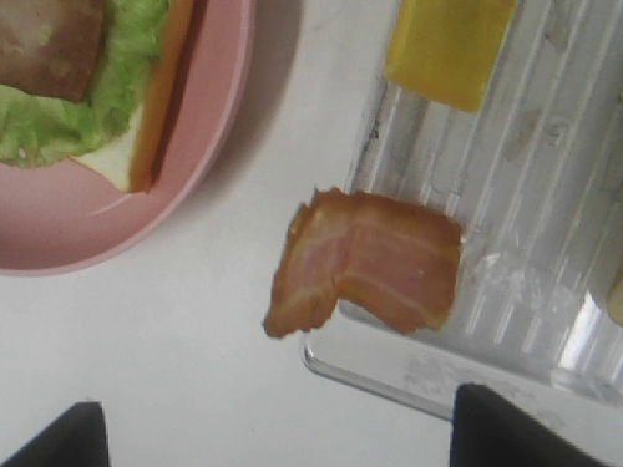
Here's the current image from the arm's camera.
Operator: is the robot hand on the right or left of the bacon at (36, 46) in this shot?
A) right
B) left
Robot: A
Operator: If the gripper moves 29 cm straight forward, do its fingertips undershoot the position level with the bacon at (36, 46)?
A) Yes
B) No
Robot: B
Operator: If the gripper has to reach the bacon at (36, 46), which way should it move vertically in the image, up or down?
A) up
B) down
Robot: A
